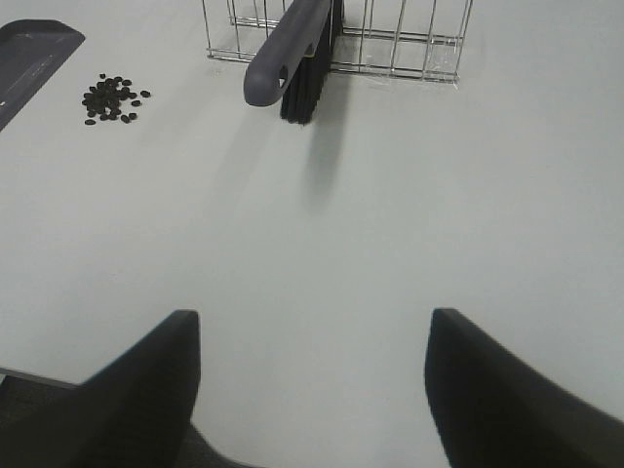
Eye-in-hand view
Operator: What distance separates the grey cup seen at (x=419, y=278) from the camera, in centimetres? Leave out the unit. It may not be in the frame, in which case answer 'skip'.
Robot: skip
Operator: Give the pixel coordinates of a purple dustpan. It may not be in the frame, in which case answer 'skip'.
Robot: (x=29, y=58)
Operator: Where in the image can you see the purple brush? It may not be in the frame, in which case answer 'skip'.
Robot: (x=292, y=49)
